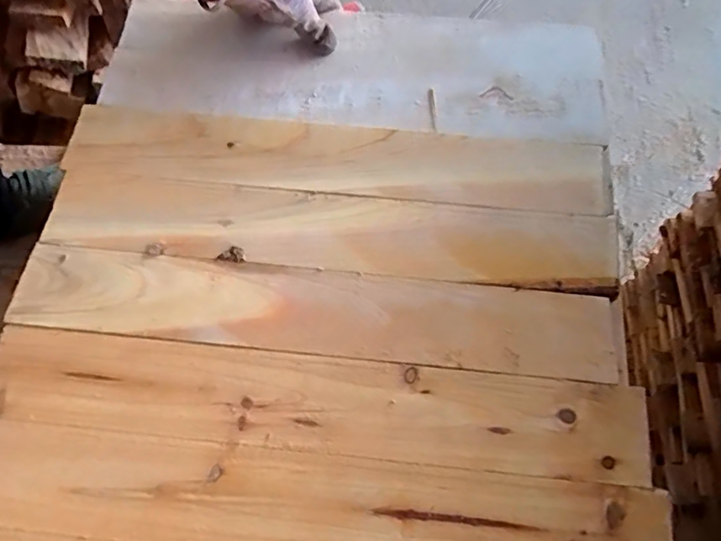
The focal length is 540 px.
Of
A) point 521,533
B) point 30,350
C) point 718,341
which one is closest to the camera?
point 521,533

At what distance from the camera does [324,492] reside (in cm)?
37.8

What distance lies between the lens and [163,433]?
1.293 feet

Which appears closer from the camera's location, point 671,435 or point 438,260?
point 438,260

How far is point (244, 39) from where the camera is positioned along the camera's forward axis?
54.2 centimetres

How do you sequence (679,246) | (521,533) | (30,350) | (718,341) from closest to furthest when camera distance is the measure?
(521,533) < (30,350) < (718,341) < (679,246)

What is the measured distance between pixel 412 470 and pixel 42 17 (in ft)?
2.523

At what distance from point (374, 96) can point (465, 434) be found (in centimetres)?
31.9

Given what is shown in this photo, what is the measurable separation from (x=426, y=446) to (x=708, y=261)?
2.609 feet

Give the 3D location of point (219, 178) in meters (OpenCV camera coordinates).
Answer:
(-0.127, -0.083, 0.484)

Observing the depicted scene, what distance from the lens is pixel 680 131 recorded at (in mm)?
1847

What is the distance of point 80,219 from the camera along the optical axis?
469 millimetres

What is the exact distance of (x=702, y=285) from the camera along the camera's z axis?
0.917 m

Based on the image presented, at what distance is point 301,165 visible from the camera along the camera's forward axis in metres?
0.484

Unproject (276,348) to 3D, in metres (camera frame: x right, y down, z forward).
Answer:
(-0.065, 0.060, 0.418)

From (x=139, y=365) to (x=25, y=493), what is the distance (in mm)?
113

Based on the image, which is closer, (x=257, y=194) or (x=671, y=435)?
(x=257, y=194)

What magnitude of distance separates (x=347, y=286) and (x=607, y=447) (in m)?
0.226

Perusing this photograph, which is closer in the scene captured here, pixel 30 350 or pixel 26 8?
pixel 30 350

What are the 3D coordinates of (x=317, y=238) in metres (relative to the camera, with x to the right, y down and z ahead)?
(-0.037, -0.027, 0.459)

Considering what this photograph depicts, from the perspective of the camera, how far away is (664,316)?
1.094 m

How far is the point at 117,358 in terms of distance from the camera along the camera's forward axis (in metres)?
0.417

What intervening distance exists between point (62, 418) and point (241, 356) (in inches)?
5.40
